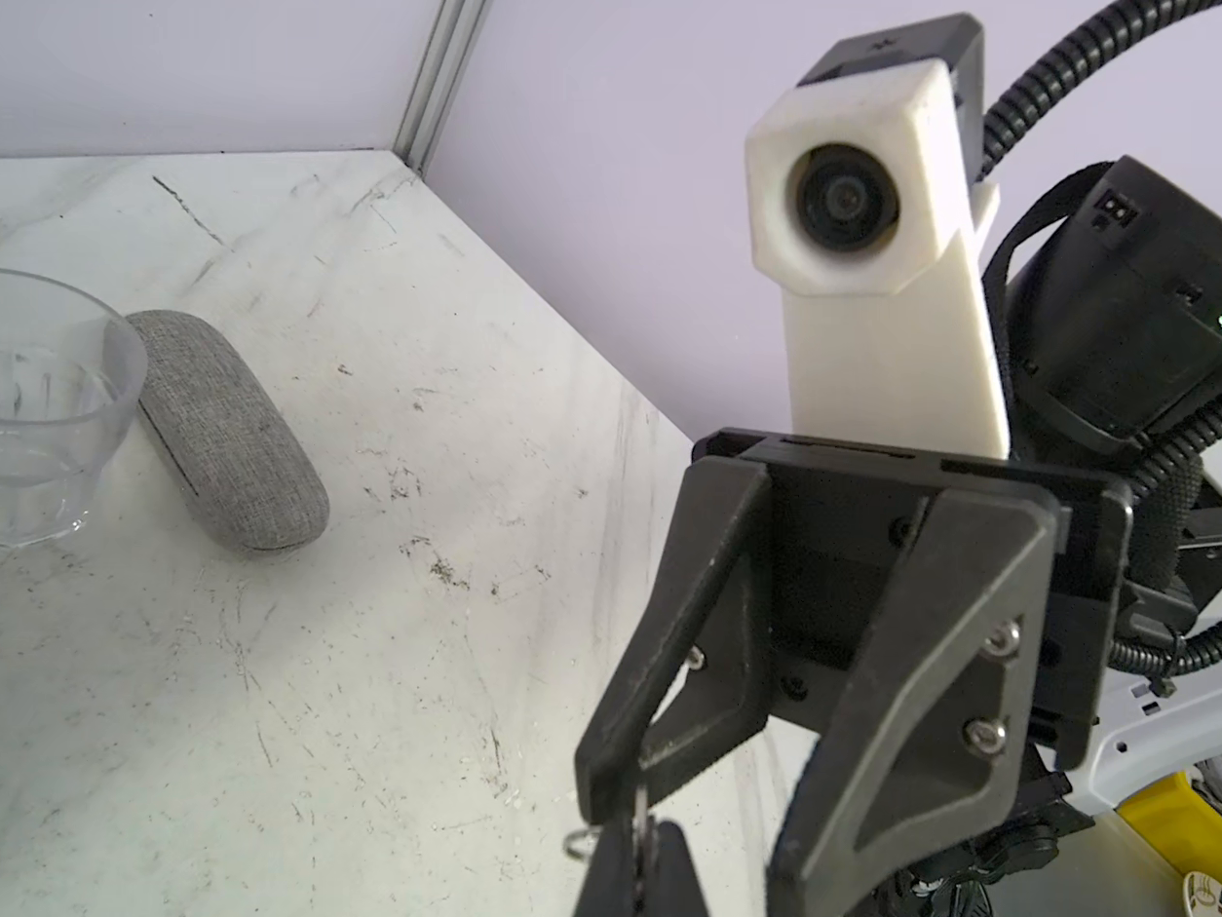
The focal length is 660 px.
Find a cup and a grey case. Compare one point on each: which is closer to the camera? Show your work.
Cup: pixel (9, 362), depth ≈ 29.5 cm
Grey case: pixel (255, 492), depth ≈ 34.6 cm
Comparison: 29.5 < 34.6
Closer to the camera: cup
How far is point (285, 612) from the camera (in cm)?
35.3
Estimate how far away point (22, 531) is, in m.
0.295
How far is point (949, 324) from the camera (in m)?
0.132
